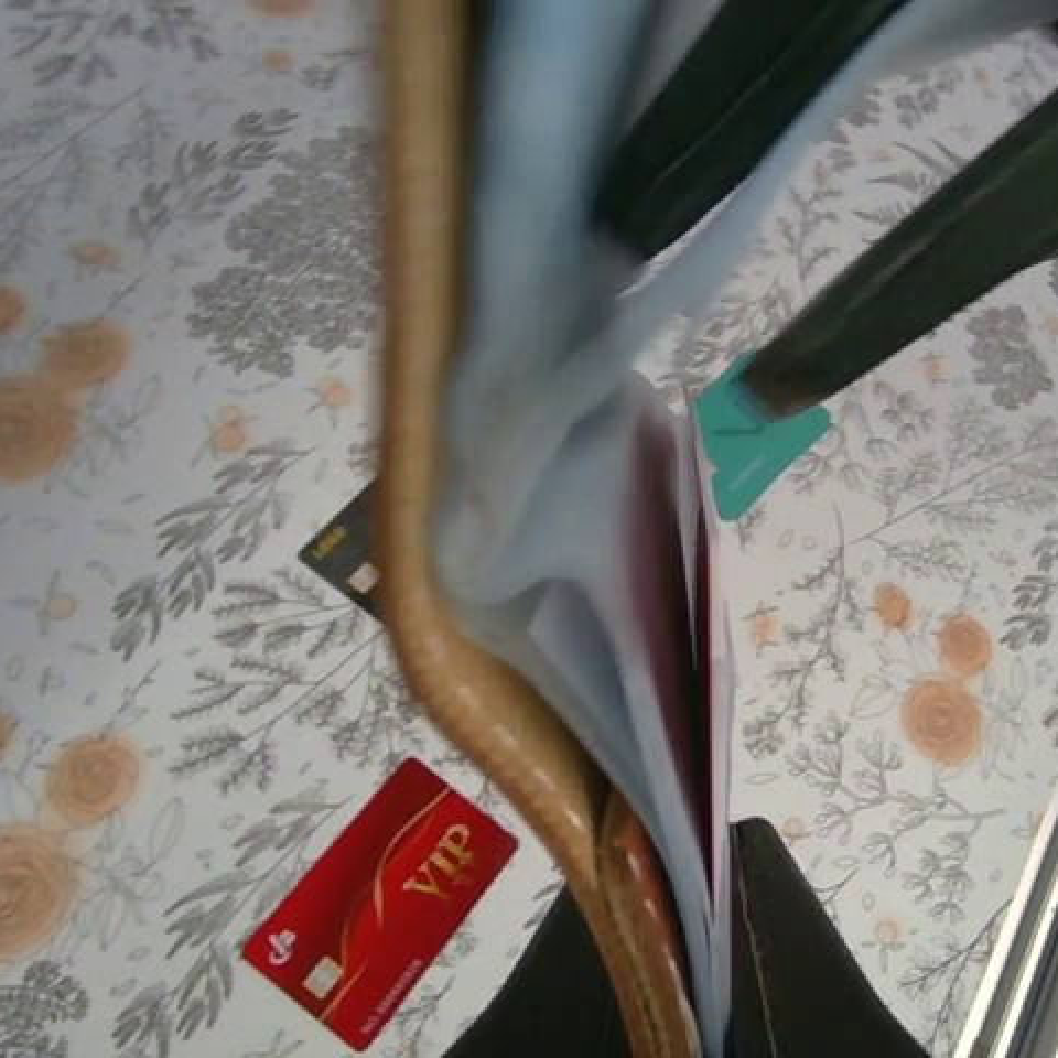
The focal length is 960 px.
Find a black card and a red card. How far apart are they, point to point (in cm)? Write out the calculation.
Black card: at (340, 552), depth ≈ 38.2 cm
Red card: at (347, 946), depth ≈ 32.6 cm
Offset in the image plane ≈ 13.6 cm
Depth offset = 38.2 − 32.6 = 5.6 cm
Straight-line distance = √(offset in the image plane² + depth offset²) = √(13.6² + 5.6²) = 14.7 cm
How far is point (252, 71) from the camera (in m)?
0.469
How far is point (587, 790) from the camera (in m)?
0.070
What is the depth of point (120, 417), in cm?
38.0
